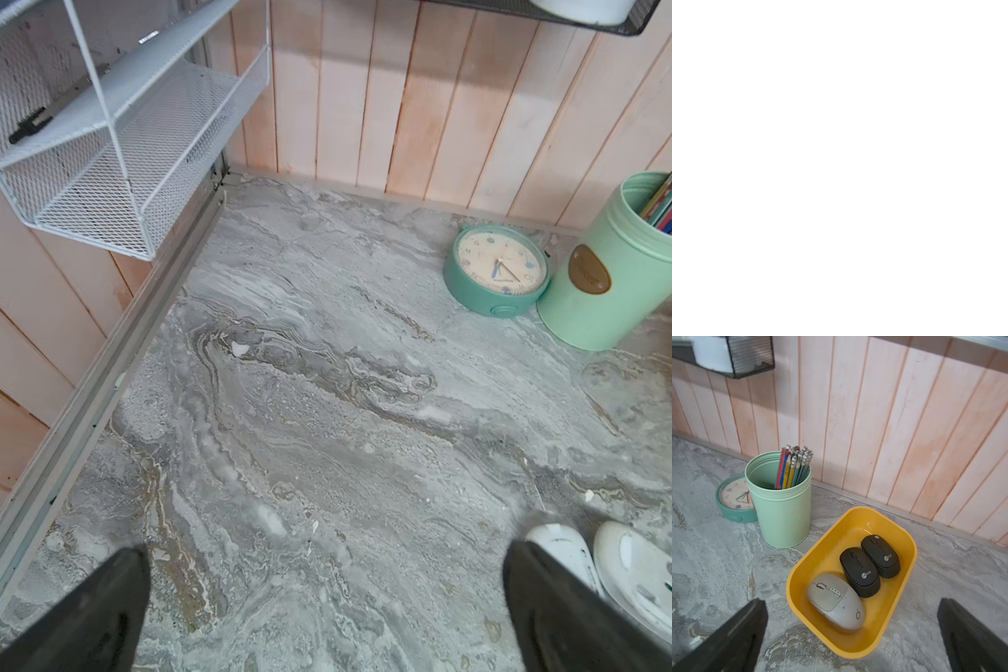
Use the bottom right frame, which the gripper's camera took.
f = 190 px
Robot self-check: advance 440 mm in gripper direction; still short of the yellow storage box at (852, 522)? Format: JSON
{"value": false}
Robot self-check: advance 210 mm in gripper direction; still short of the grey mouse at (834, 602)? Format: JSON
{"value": false}
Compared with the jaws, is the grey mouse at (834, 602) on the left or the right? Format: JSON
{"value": "left"}
